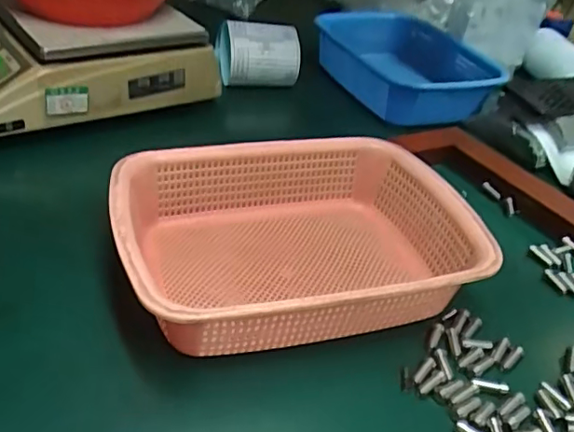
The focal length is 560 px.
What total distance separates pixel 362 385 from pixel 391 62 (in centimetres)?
79.6

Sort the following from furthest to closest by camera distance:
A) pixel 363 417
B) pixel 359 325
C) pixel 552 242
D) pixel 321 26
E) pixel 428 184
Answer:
pixel 321 26 → pixel 552 242 → pixel 428 184 → pixel 359 325 → pixel 363 417

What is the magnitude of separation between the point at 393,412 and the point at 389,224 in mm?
238

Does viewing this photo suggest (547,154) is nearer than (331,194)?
No

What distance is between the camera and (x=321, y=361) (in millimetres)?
440

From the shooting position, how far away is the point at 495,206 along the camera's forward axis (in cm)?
67.8

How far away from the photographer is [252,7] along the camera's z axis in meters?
1.164

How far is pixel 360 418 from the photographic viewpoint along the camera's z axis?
1.298 feet

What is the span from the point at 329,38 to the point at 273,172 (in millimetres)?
506

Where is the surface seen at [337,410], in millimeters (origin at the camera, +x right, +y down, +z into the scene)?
(36, 138, 399)

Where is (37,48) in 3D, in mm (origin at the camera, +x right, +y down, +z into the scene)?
(-266, -179, 594)

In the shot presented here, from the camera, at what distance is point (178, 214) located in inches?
21.32

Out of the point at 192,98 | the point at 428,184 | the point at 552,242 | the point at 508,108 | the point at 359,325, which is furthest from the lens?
the point at 508,108

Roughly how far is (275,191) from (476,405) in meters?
0.275

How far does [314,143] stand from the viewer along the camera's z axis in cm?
56.8

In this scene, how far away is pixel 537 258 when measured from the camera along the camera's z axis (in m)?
0.595

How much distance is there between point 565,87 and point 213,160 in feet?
3.093

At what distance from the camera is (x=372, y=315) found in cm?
43.9

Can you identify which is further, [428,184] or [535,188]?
[535,188]

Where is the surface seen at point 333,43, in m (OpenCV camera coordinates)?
(0.080, -0.303, 1.014)

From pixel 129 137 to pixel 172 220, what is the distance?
0.207 m

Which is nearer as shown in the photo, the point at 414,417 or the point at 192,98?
the point at 414,417

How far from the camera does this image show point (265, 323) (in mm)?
396
